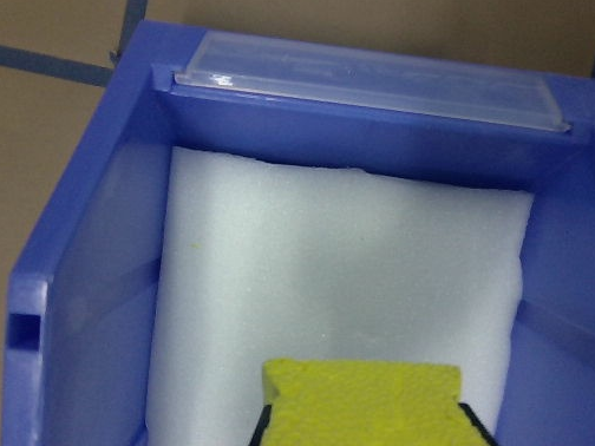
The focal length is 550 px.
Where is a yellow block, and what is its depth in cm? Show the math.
Location: (370, 439)
Endpoints: (262, 440), (483, 440)
Size in the image = 483 − 262 = 221 px
Real size ≈ 5.1 cm
Depth = focal length × real size ÷ size in the image = 550 × 5.1 ÷ 221 = 12.7 cm
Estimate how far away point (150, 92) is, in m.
0.207
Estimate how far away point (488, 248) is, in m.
0.257
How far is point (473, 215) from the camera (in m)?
0.255
